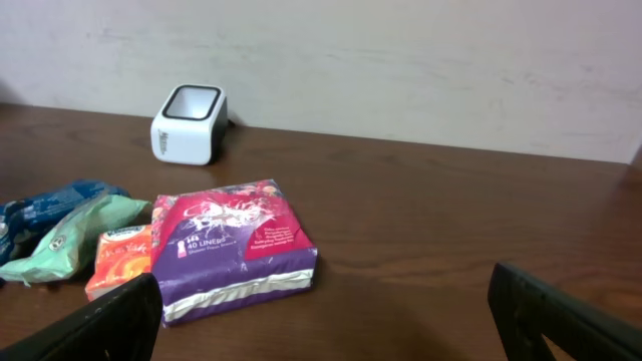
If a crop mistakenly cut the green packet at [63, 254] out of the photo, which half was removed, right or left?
left
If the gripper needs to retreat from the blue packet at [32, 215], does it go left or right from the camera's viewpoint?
right
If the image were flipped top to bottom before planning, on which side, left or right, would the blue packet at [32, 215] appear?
left
